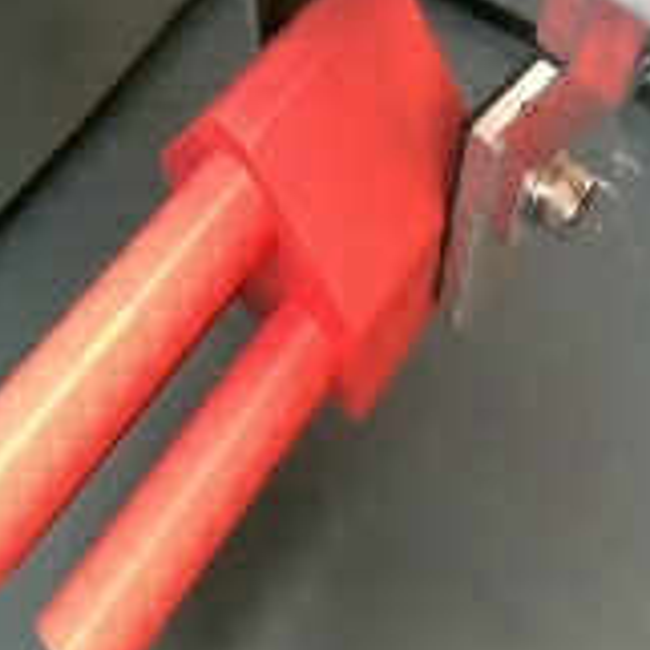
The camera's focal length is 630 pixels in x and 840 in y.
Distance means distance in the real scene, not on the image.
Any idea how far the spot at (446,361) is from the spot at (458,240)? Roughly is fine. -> From the spot at (446,361) to the spot at (458,240) it is 8 cm.
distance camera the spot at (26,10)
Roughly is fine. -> The estimated depth of the spot at (26,10) from the camera is 22 cm.
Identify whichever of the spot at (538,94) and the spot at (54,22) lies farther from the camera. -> Depth comparison of the spot at (538,94) and the spot at (54,22): the farther is the spot at (54,22).
